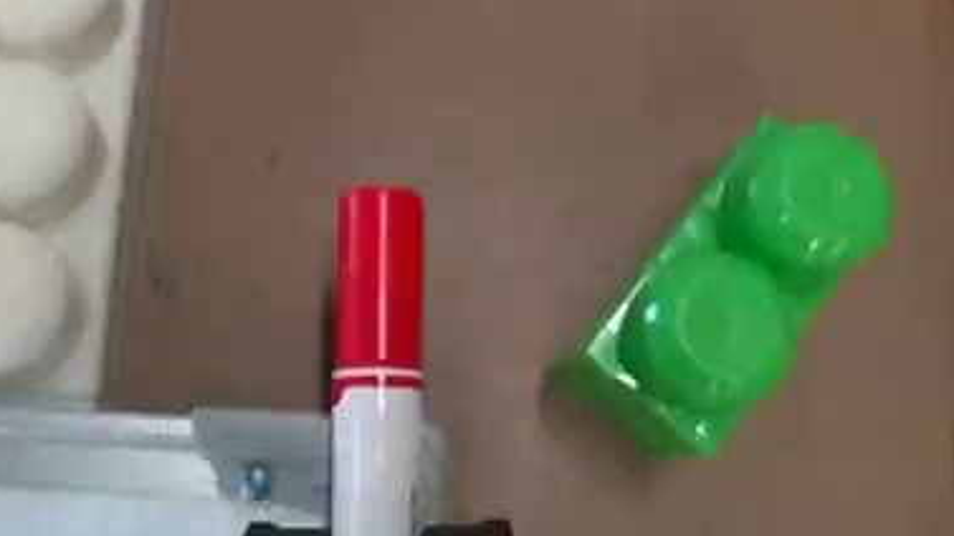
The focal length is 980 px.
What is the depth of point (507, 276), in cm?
22.0
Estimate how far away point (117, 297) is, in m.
0.20
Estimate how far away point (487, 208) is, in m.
0.22
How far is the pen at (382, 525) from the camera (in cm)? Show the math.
Physical size ≈ 1.2 cm
Opposite edges: (330, 525), (416, 526)
Size in pixels = √((416 - 330)² + (526 - 525)²) = 86 px
Depth = focal length × physical size / size in pixels = 980 × 1.2 / 86 = 13.7 cm
